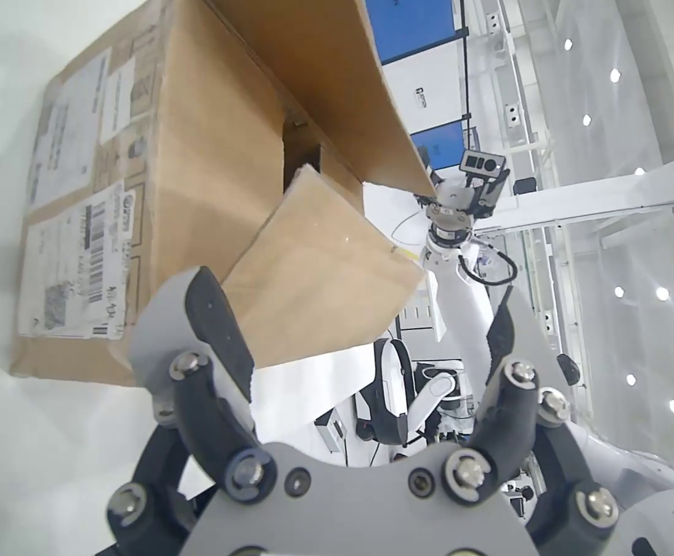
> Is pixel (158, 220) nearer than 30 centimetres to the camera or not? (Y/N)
Y
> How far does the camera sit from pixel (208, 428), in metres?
Somewhere near 0.070 metres.
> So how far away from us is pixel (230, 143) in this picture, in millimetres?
Somewhere near 195 millimetres.
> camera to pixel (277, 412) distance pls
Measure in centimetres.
I'd say 44.4 centimetres.
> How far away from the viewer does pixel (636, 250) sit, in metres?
About 4.185 metres.
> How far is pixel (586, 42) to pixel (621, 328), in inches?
Approximately 190.9 inches.
